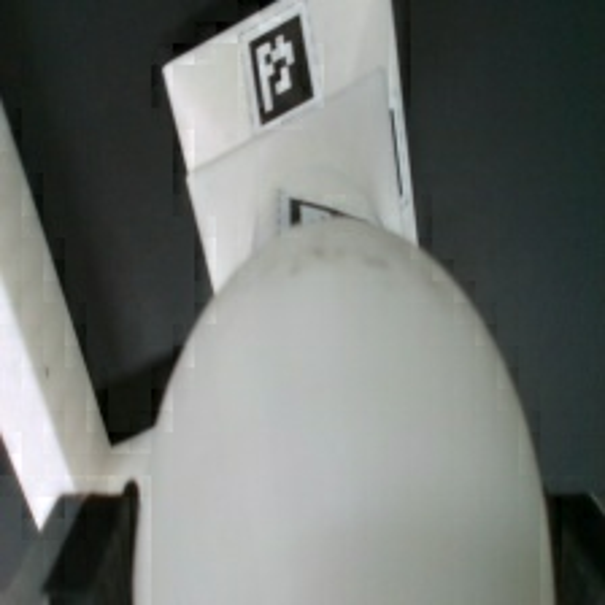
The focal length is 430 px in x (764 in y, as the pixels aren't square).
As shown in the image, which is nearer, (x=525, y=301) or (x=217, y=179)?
(x=217, y=179)

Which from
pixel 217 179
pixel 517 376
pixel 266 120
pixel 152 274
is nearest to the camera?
pixel 217 179

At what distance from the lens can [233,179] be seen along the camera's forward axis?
0.377 feet

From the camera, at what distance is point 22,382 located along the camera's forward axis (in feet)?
0.52

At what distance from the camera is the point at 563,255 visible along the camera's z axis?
19.7 cm

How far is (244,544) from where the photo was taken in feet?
0.15

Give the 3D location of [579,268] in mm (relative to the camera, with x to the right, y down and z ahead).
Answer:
(127, -8, 199)

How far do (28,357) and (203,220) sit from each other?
0.295ft

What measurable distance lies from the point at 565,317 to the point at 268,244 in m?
0.19

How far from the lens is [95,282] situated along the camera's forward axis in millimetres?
187

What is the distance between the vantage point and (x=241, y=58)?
0.516ft

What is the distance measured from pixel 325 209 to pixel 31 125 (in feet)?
0.44

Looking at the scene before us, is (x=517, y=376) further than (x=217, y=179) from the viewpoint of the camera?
Yes

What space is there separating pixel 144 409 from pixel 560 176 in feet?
0.65

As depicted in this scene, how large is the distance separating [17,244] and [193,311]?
67 millimetres

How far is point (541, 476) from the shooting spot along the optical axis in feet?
0.74

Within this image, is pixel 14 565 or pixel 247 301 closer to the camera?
pixel 247 301

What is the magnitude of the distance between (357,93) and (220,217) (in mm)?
41

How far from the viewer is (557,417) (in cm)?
21.7

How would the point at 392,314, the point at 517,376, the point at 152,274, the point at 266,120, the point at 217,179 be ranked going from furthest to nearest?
the point at 517,376
the point at 152,274
the point at 266,120
the point at 217,179
the point at 392,314

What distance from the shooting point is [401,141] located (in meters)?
0.17

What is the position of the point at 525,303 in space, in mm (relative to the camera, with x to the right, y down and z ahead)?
(103, 2, 202)

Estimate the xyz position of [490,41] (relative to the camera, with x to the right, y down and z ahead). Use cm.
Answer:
(7.5, -5.9, 17.4)
